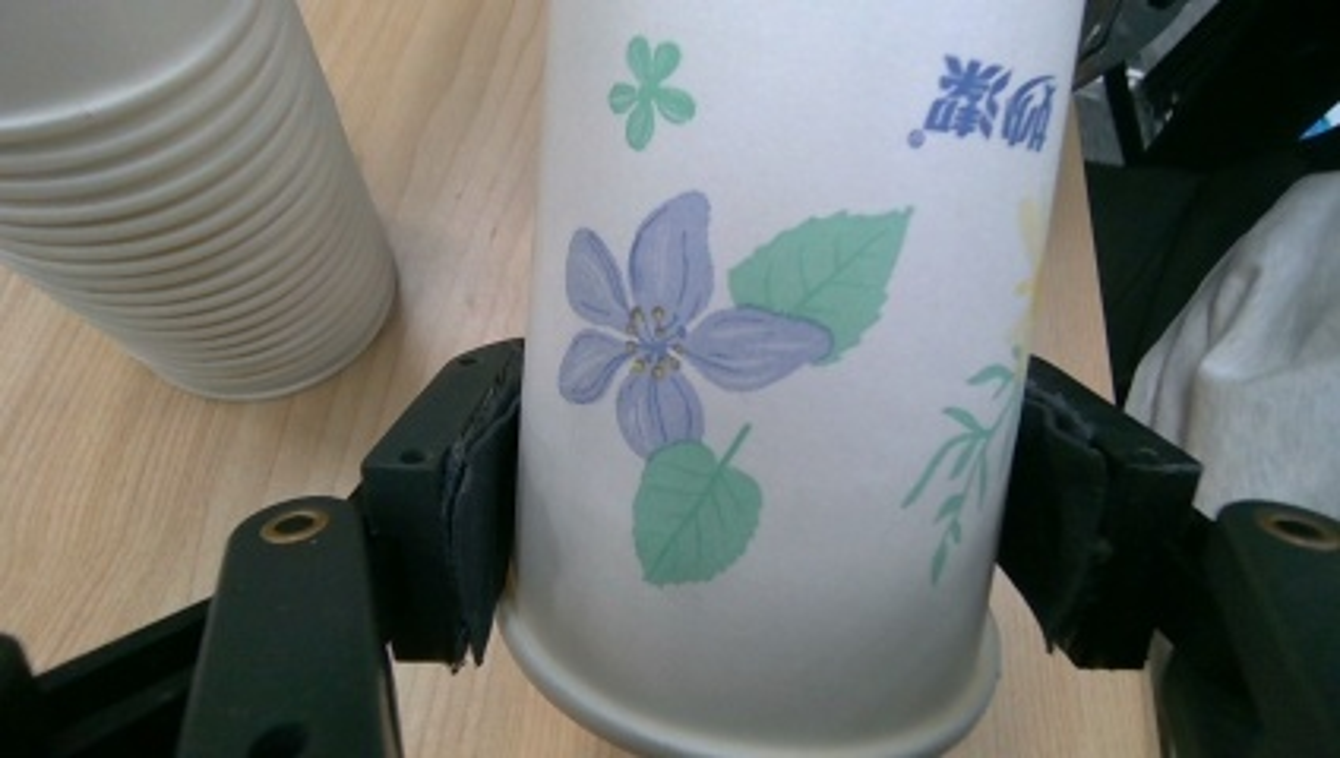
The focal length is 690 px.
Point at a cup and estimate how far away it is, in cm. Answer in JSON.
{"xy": [801, 150], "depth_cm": 5.9}
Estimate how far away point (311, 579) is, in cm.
6.0
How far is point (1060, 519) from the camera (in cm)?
7.3
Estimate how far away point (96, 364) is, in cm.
18.1
